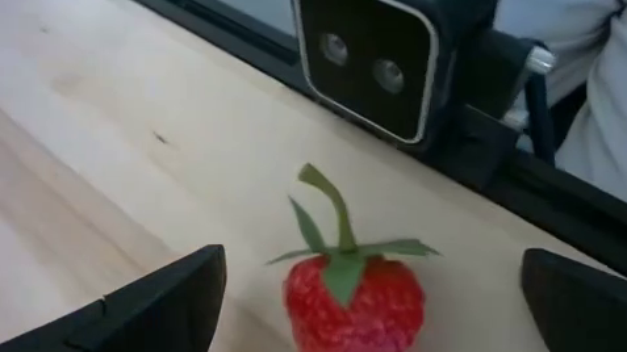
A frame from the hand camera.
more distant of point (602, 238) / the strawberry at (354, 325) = point (602, 238)
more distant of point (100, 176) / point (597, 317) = point (100, 176)
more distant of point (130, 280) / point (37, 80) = point (37, 80)
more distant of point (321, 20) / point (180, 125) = point (180, 125)
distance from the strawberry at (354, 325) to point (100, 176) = 11 cm
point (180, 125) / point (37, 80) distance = 7 cm
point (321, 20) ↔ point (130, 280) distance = 9 cm
